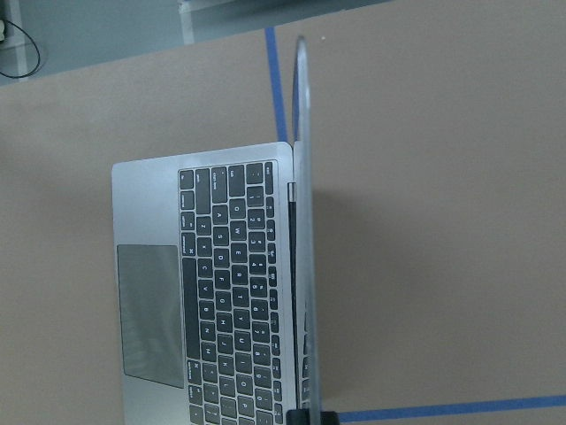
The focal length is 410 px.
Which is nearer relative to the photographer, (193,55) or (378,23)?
(378,23)

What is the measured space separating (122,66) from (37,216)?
0.631ft

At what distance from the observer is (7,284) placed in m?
0.465

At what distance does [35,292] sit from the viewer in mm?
460

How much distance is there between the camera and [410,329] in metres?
0.400

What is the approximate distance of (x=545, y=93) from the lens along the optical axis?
1.248 ft

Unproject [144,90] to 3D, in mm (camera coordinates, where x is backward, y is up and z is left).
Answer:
(-444, 133, 149)

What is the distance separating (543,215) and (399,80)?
0.609 ft

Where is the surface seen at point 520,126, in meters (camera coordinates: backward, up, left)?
(-0.384, 0.083, -0.223)

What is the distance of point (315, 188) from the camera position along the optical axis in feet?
1.362

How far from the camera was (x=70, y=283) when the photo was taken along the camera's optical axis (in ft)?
1.488

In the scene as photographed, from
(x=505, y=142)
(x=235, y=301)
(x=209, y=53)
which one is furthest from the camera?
(x=209, y=53)

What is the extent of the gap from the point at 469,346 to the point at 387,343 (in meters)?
0.076

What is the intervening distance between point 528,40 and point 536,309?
252mm

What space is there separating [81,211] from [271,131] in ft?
0.745

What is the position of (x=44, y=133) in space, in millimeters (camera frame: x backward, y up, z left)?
(-462, 91, 269)

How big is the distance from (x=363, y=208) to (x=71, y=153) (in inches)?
12.81

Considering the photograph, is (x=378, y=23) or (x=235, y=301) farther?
(x=378, y=23)

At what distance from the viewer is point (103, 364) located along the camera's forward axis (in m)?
0.446

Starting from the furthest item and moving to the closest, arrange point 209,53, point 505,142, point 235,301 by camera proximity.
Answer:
point 209,53 > point 505,142 > point 235,301

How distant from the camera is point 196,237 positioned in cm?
34.4

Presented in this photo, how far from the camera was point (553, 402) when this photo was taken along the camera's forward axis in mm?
379
